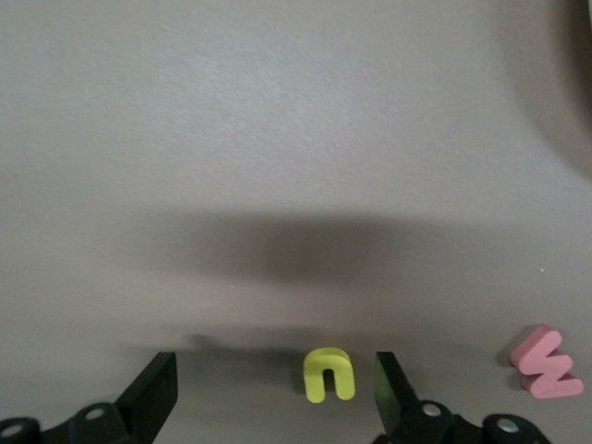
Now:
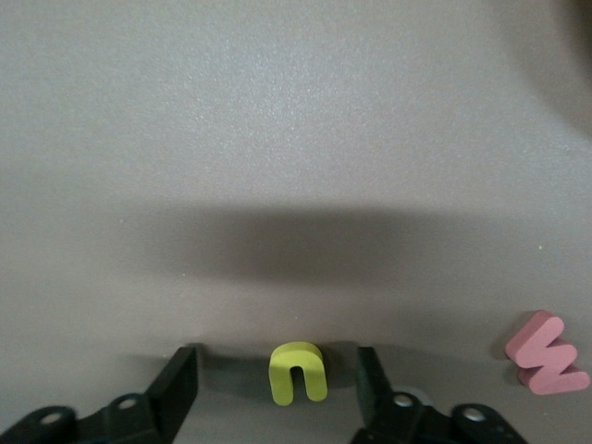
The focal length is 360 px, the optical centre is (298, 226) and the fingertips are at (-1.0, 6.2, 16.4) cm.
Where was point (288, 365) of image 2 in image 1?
[321, 367]
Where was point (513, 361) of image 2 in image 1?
[517, 368]
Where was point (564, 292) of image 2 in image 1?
[562, 309]
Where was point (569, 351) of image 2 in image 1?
[566, 360]
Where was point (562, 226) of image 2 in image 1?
[562, 252]
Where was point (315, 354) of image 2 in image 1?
[346, 359]
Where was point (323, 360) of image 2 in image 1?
[352, 364]
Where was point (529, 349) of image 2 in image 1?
[531, 358]
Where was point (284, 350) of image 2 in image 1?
[318, 354]
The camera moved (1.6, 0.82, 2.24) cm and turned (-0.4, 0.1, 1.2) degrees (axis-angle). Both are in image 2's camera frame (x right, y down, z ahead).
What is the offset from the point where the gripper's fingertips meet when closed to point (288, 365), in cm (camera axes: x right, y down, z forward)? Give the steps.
Same point in image 1: (321, 367)
Lens distortion: small
Corrected for the turn = (321, 367) rotated by (0.4, -0.1, -1.2) degrees = (323, 364)
Parallax in x = 323 - 288 = 35 px
Pixels from centre = 323 - 298 = 25 px
Depth = (focal length * move right - pixels from centre * move ahead) / parallax = (360 * 1.6 - 25 * 2.24) / 35 = (576 - 56) / 35 = 520 / 35 = 14.9 cm
Right of the camera = (x - centre x) * depth / focal length = (288 - 298) * 14.9 / 360 = -0.4 cm
Down from the camera = (y - centre y) * depth / focal length = (365 - 226) * 14.9 / 360 = 5.8 cm
Offset = (right, down, depth) - fingertips = (-0.4, 5.8, 14.9) - (-1.0, 6.2, 16.4) = (0.6, -0.4, -1.5) cm
Between the fingers? yes
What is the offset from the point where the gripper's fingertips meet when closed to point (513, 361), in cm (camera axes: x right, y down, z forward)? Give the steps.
Same point in image 1: (517, 368)
Lens distortion: small
Corrected for the turn = (517, 368) rotated by (0.4, -0.1, -1.2) degrees = (518, 360)
Parallax in x = 518 - 513 = 5 px, too small to triangulate
Depth by eye: about 15.0 cm
Right of the camera: about 9.1 cm
Down from the camera: about 5.7 cm
Offset = (right, down, depth) - fingertips = (9.1, 5.7, 15.0) - (-1.0, 6.2, 16.4) = (10.1, -0.5, -1.4) cm
Between the fingers? no
